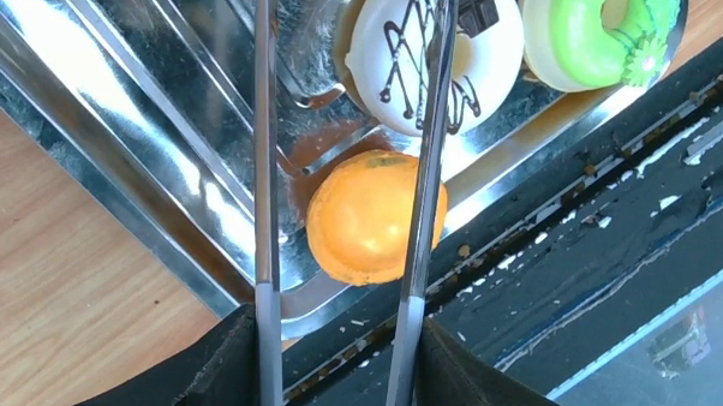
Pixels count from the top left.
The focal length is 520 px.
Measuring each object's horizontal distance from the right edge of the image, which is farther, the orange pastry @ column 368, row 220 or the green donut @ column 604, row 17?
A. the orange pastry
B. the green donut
A.
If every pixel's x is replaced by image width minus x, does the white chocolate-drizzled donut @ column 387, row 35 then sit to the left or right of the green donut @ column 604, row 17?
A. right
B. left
A.
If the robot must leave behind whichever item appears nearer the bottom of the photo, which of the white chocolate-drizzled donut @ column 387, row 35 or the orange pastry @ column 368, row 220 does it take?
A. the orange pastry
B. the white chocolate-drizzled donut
B.
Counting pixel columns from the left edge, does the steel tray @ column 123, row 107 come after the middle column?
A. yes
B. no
B.
